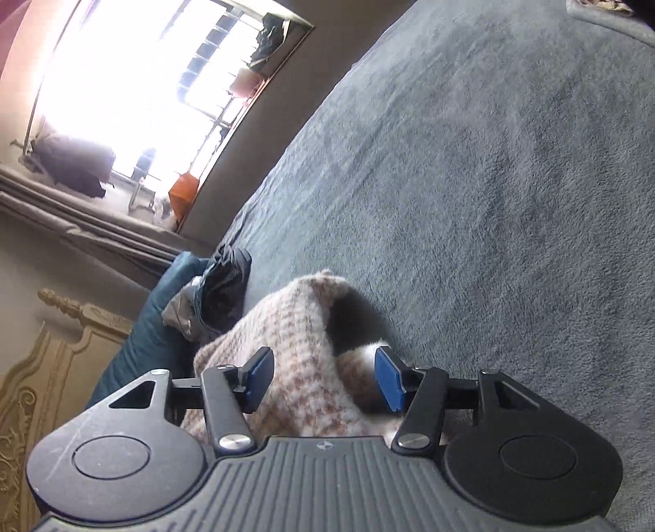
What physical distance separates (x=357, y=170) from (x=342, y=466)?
451mm

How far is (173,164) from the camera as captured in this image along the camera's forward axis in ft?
6.656

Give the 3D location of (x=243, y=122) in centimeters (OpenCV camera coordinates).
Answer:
(-41.7, -79.0, 136.0)

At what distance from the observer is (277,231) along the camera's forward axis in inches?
25.21

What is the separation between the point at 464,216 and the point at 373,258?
11.9 centimetres

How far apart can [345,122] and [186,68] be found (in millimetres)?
1823

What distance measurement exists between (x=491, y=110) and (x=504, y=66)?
86 mm

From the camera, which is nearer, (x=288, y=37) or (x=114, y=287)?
(x=288, y=37)

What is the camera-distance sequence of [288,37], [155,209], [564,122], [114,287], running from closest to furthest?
[564,122] < [288,37] < [114,287] < [155,209]

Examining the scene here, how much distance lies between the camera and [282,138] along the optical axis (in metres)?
1.442

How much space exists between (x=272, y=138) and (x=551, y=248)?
150.2cm

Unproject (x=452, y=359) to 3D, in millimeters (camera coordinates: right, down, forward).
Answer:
(99, 63, 220)

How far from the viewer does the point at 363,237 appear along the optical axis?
1.237 ft

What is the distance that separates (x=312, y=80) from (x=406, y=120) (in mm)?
1145

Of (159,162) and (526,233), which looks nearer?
(526,233)

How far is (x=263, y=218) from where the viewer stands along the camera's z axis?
0.767 metres

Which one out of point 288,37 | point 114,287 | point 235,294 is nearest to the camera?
point 235,294

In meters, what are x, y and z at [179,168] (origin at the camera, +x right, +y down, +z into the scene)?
(-1.133, -0.856, 2.057)

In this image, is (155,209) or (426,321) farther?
(155,209)

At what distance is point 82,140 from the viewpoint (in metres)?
1.363

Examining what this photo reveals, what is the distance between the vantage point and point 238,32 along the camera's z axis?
1.495 m

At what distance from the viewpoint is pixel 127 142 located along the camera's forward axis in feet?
5.934

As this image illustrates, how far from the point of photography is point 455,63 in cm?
34.2
